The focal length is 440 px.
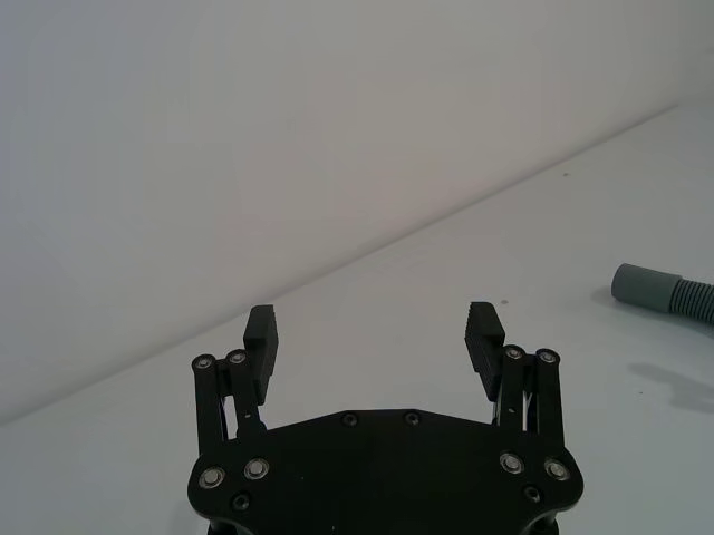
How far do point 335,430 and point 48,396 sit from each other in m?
0.39

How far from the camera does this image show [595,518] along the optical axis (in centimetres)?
21.8

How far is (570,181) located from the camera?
1.932 ft

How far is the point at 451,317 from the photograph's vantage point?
1.252ft

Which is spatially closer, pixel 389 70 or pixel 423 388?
pixel 423 388

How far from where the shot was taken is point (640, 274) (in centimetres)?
33.4

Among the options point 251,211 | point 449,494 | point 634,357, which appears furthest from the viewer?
point 251,211

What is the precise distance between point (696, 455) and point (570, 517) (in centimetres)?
8.4

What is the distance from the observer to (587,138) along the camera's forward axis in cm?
64.3

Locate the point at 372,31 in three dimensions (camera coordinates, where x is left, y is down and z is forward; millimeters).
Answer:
(-13, -219, 418)

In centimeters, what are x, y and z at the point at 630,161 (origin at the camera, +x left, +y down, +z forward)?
(-37.6, -13.8, 60.2)

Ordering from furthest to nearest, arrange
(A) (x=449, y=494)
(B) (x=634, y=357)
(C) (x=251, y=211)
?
(C) (x=251, y=211)
(B) (x=634, y=357)
(A) (x=449, y=494)

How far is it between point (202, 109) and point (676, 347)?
0.41 metres

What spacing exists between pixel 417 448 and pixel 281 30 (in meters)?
0.38

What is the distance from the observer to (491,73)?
0.51 metres

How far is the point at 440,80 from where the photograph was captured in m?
0.48

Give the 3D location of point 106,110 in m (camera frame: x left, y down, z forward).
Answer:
(0.198, -0.118, 0.342)

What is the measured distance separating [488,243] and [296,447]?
415 mm

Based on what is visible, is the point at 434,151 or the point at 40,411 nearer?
the point at 40,411

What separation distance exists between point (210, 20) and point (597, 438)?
0.41 meters

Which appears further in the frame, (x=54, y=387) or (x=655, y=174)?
(x=655, y=174)

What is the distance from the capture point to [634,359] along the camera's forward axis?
0.997 feet

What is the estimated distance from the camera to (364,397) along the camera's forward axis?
0.32 metres
